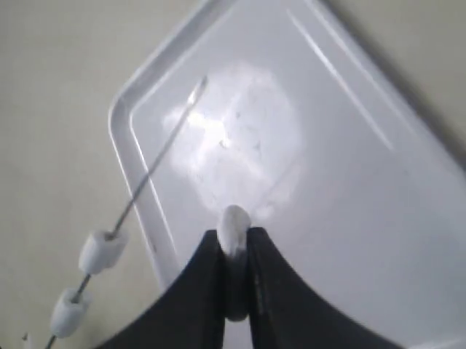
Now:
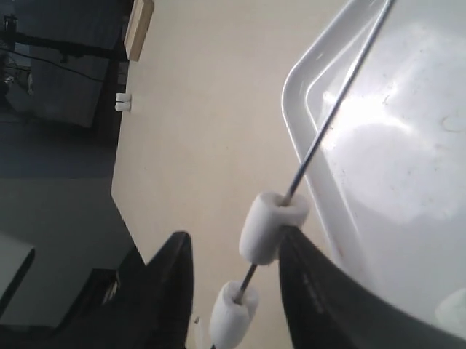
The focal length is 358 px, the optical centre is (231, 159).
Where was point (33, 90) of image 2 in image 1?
out of view
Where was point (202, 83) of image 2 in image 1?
[32, 101]
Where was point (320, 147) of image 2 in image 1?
[142, 164]
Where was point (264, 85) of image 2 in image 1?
[95, 107]
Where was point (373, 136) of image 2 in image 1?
[180, 155]
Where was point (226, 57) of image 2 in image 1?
[58, 76]
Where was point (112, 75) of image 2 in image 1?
out of view
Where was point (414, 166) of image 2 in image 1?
[206, 179]
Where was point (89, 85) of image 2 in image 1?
out of view
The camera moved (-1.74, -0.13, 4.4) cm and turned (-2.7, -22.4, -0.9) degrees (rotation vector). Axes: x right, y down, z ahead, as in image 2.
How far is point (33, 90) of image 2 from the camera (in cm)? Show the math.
In image 1: out of view, so can't triangulate
Estimated depth ≈ 169.7 cm
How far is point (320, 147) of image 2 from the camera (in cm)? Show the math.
In image 1: (142, 164)
Lens distortion: small
Without the rotation = (142, 164) rotated by (2.7, 22.4, 0.9) degrees = (284, 147)
Shift in x = 284 - 320 = -36 px
Pixels from centre = 284 - 231 = 53 px
Depth = (focal length · move right - pixels from centre · move ahead) / shift = (358 · (-1.74) - 53 · 4.4) / (-36) = (-622.92 - 233.2) / (-36) = -856.12 / (-36) = 23.8 cm
